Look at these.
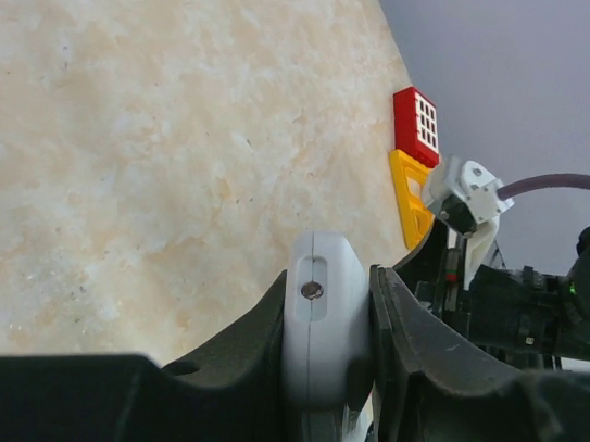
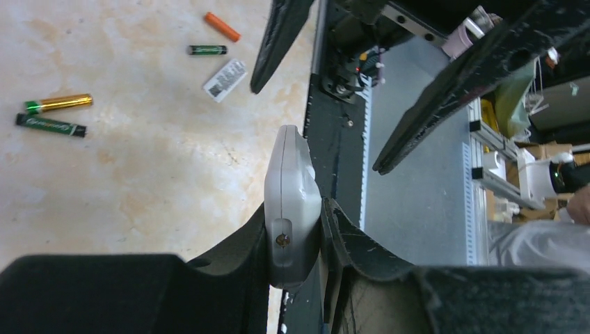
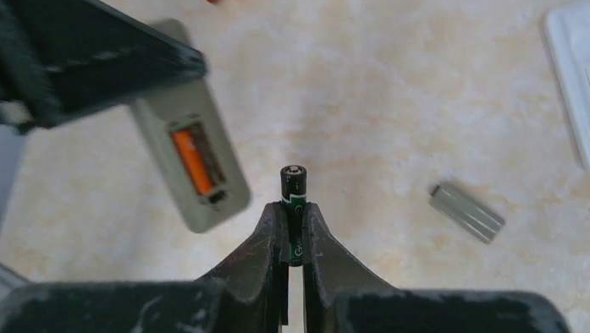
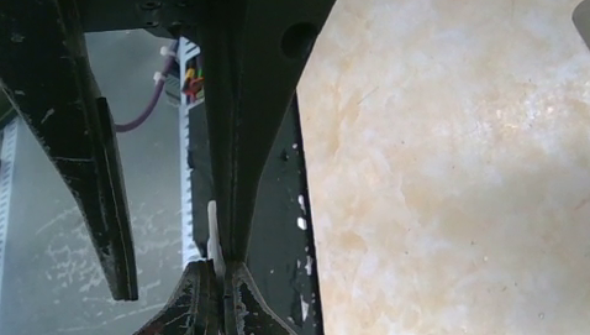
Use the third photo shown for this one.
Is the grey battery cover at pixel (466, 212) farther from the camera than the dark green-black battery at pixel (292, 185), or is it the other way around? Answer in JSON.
{"answer": "grey battery cover"}
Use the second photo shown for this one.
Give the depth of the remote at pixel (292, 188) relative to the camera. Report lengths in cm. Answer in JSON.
{"answer_cm": 10.5}
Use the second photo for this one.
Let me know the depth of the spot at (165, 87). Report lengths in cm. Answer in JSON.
{"answer_cm": 29.8}
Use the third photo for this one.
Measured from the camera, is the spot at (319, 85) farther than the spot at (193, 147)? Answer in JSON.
{"answer": true}
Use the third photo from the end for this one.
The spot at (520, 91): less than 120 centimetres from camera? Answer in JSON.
{"answer": false}
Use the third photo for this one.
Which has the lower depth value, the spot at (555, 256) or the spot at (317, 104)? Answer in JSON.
{"answer": "spot at (555, 256)"}
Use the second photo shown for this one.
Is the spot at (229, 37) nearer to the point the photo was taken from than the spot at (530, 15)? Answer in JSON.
{"answer": false}
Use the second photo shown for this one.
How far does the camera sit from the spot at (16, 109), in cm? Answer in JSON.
{"answer_cm": 22.5}
